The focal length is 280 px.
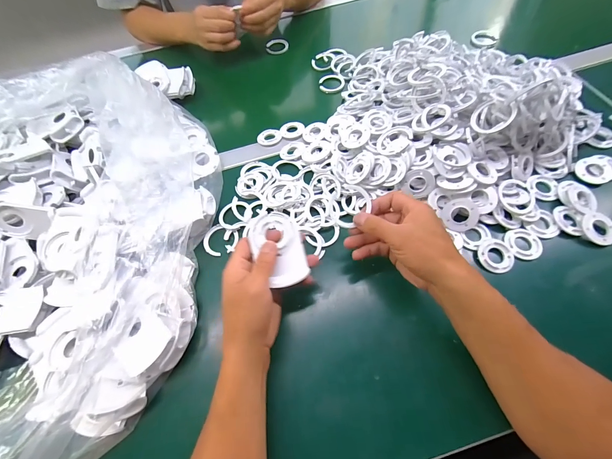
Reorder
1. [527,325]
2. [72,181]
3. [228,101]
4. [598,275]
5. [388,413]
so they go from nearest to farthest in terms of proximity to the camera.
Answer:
[527,325], [388,413], [598,275], [72,181], [228,101]

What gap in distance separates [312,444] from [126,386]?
219 millimetres

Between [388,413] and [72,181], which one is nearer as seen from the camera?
[388,413]

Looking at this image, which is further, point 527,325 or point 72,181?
point 72,181

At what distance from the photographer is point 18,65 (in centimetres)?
145.9

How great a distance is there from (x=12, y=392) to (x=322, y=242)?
421 millimetres

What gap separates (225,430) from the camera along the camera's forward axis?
0.852 ft

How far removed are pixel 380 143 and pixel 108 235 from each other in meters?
0.398

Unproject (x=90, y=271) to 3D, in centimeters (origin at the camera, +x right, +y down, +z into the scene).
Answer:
(-27.4, 5.2, 35.8)

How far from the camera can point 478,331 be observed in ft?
0.892

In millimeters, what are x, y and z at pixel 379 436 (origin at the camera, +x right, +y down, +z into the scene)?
(76, 216, 298)

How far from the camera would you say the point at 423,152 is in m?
0.407

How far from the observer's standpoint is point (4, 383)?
1.153ft

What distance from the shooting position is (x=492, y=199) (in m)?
0.380

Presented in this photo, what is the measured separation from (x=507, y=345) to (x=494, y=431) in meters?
0.102

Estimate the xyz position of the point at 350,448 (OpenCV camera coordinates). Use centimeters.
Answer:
(4.5, 22.5, 29.4)

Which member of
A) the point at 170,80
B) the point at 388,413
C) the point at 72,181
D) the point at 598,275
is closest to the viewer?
the point at 388,413

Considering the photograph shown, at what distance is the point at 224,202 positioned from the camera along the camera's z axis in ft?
1.462

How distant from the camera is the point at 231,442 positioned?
25.6 centimetres

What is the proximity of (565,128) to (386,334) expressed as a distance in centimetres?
40.9

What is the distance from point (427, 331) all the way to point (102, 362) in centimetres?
38.0

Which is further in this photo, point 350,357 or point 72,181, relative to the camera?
point 72,181

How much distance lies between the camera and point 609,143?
0.441 m
